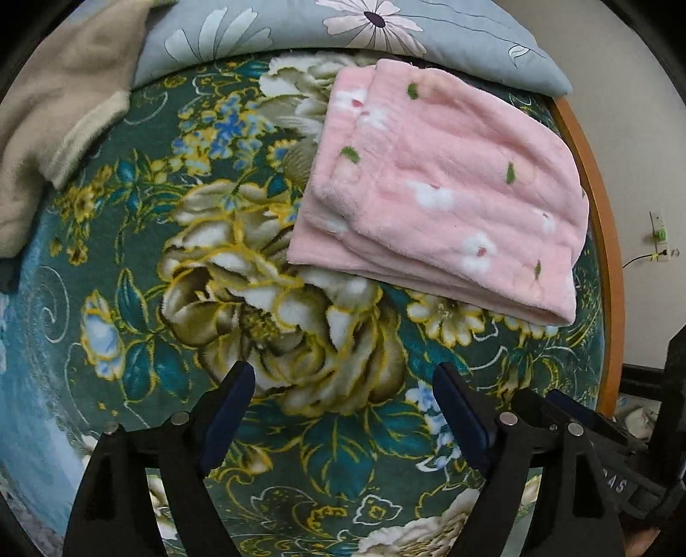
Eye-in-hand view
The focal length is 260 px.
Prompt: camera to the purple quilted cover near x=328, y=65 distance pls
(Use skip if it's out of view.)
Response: skip

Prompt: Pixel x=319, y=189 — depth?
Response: Roughly 0.147 m.

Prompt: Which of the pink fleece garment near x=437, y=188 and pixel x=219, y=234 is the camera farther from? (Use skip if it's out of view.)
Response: Pixel x=219, y=234.

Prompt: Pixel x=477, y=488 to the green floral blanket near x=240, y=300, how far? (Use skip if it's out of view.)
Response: Roughly 0.353 m.

